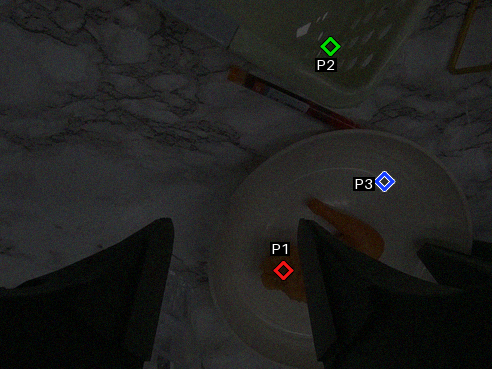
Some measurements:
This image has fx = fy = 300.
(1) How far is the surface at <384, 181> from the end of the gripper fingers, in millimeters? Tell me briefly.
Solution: 143 millimetres in a straight line.
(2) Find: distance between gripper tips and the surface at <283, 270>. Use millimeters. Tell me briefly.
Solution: My estimate: 77 millimetres.
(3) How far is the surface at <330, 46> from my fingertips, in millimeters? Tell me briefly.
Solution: About 139 millimetres.
